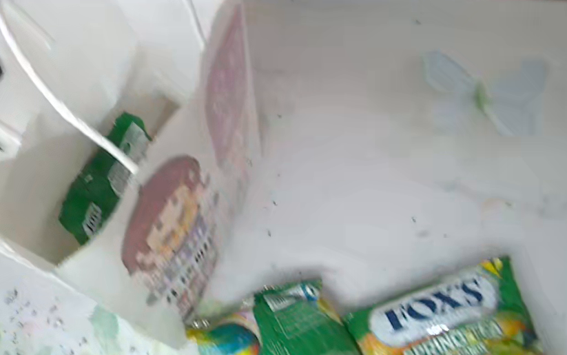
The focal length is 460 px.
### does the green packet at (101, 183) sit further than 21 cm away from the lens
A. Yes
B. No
A

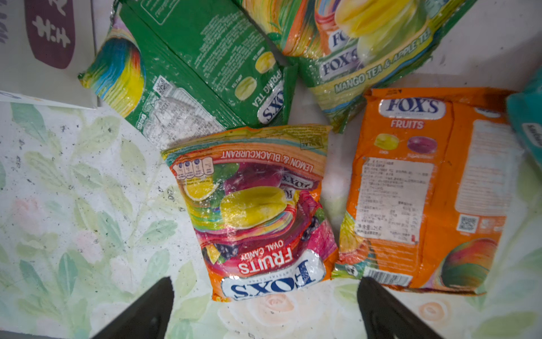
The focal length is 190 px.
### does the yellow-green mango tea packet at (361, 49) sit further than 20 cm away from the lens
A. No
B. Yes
A

